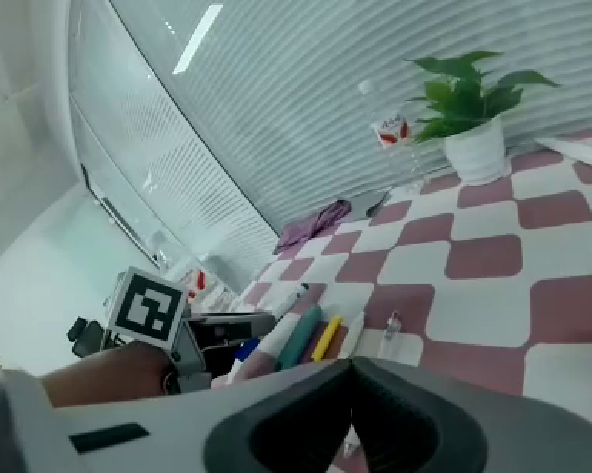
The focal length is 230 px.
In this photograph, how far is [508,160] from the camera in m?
0.284

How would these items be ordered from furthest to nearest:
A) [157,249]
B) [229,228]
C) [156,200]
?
1. [156,200]
2. [229,228]
3. [157,249]

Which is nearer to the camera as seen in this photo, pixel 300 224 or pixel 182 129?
pixel 300 224

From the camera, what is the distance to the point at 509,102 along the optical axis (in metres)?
0.208

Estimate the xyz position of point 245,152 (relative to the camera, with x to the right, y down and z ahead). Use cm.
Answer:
(-17.5, -27.7, 77.2)

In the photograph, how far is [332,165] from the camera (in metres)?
0.614

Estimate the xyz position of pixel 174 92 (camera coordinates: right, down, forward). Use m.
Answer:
(-0.461, -0.510, 0.763)

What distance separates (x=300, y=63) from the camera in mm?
478

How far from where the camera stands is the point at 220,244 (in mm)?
1362

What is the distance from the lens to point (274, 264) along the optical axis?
23.68 inches

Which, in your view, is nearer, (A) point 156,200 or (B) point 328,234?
(B) point 328,234

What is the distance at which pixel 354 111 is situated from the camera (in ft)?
1.585

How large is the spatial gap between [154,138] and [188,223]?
21.43 inches

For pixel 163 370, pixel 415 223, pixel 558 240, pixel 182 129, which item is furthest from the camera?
pixel 182 129

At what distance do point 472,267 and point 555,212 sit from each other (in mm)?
125

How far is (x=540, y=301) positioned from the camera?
0.120m

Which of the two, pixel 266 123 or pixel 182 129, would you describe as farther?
pixel 182 129

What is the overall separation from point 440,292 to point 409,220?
175 mm

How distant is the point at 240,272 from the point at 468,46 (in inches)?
58.96

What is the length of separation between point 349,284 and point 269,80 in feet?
1.785

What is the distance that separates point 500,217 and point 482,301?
13.2cm

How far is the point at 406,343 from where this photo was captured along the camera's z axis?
192 mm

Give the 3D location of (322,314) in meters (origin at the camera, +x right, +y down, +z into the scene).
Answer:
(0.034, 0.109, 0.317)
